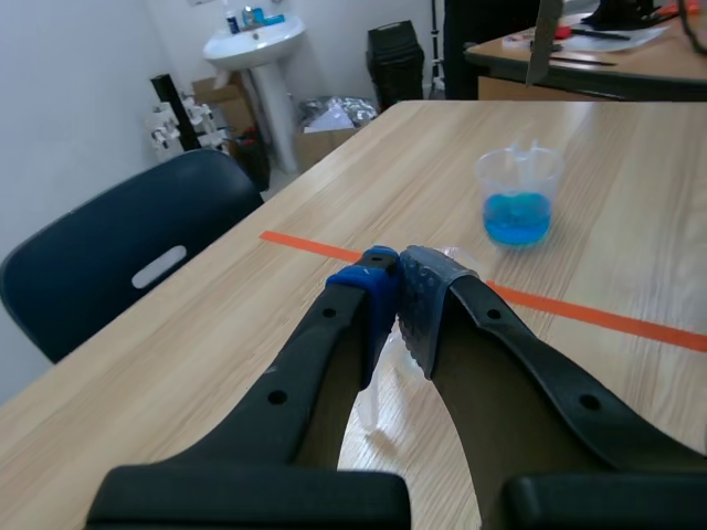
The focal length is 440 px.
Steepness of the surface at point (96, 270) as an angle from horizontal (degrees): 71
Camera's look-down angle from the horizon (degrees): 36
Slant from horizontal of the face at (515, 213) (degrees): 80
